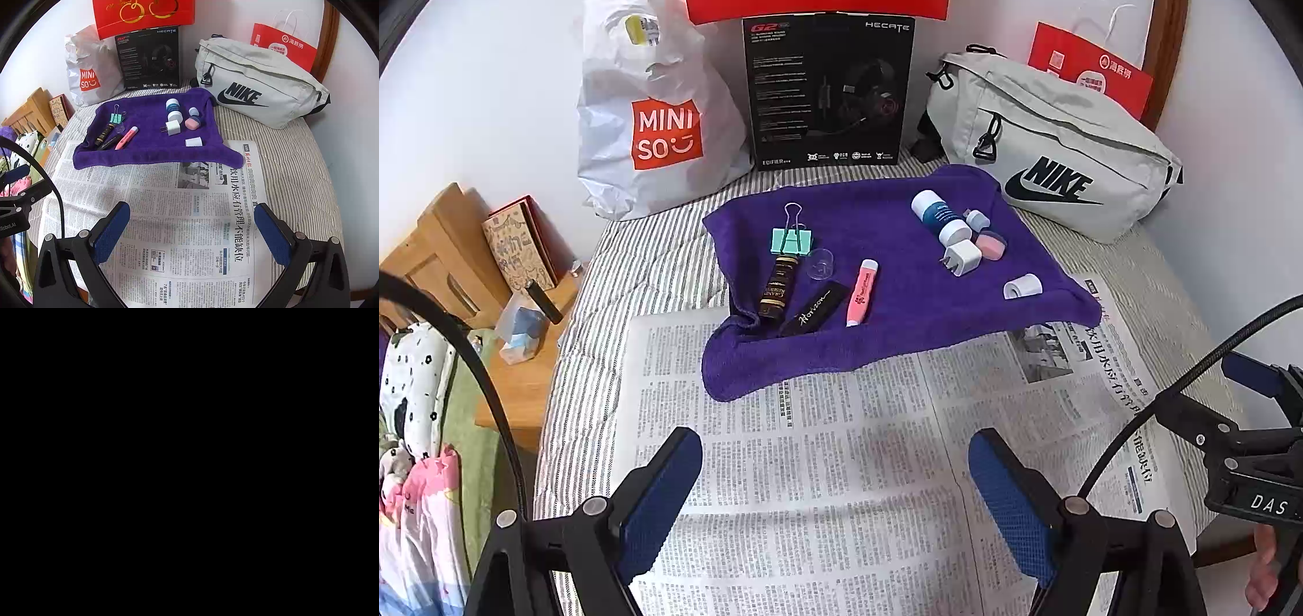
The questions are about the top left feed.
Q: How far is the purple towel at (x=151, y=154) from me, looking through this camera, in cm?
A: Looks like 28.3 cm.
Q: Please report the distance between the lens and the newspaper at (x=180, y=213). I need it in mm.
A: About 243 mm from the camera.
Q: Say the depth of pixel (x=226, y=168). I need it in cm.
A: I'd estimate 29.6 cm.
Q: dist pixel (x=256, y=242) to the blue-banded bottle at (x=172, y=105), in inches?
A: I get 14.1 in.
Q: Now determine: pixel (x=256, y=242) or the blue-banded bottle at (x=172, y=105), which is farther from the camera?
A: the blue-banded bottle at (x=172, y=105)
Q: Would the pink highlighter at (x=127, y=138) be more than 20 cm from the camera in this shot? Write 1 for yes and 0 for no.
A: 1
